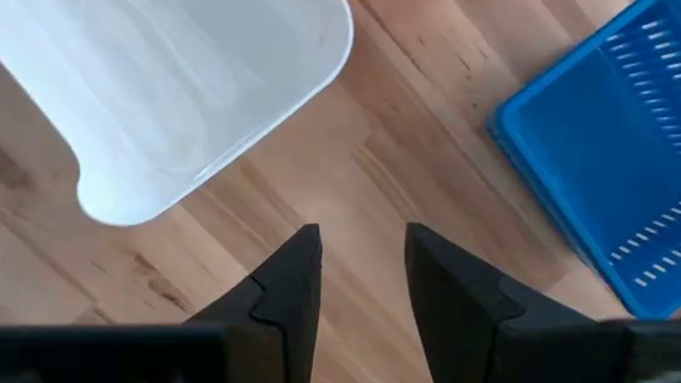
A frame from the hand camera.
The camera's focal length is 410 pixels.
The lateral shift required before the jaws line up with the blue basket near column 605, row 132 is 17.8 cm right.
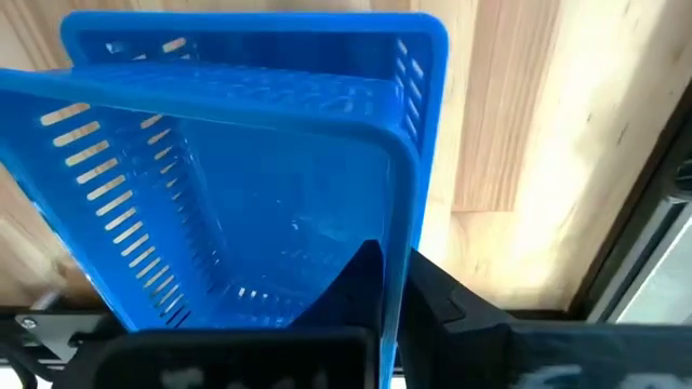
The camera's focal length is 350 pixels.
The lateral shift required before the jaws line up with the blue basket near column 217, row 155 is 7.5 cm left.
